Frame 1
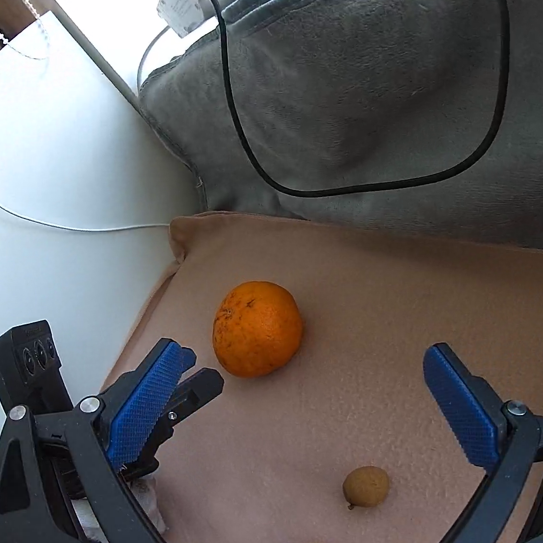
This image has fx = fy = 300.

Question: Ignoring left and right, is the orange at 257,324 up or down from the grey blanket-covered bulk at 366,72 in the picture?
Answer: down

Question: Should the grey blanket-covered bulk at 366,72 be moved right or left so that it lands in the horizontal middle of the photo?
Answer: left

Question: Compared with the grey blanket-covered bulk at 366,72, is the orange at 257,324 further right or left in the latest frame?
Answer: left

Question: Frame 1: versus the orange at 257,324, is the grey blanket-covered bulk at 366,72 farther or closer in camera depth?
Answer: closer

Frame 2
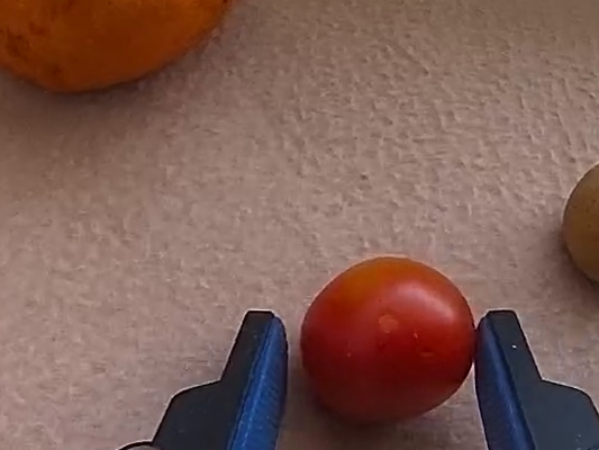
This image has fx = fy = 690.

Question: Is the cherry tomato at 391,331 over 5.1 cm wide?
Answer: no

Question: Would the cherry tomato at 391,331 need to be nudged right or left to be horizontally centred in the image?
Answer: left

